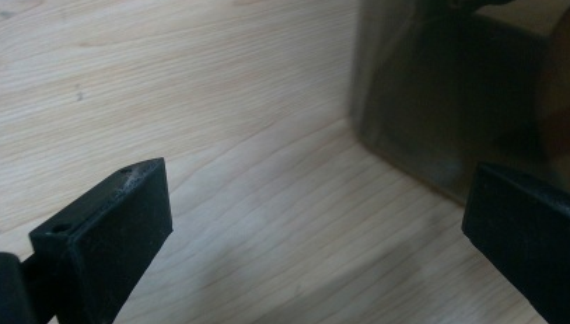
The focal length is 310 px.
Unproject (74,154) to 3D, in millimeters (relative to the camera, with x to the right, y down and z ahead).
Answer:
(-95, -3, 138)

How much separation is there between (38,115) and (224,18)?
0.110 metres

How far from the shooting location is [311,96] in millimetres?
153

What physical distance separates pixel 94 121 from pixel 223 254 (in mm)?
93

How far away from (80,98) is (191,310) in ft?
0.390

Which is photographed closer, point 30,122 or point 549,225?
point 549,225

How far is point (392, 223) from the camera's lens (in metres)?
0.122

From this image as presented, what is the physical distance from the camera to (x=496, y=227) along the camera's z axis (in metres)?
0.076

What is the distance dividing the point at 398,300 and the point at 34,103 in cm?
19.0

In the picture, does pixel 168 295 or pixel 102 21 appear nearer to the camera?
pixel 168 295

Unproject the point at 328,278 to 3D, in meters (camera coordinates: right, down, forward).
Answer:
(0.016, 0.043, 0.112)

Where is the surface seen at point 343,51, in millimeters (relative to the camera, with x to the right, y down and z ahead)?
(33, -61, 167)

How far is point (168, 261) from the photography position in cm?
11.6

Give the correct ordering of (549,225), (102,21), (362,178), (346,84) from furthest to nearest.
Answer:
(102,21) > (346,84) > (362,178) > (549,225)

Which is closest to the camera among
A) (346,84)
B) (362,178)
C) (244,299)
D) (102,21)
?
(244,299)

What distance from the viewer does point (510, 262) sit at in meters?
0.072

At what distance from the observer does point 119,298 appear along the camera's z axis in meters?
0.066

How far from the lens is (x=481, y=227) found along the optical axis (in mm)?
80

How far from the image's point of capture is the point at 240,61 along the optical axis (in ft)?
0.540

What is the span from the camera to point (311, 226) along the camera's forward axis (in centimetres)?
12.2

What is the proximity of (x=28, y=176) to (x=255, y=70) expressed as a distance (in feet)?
0.375

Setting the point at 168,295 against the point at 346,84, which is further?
the point at 346,84

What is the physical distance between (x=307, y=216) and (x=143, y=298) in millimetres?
67
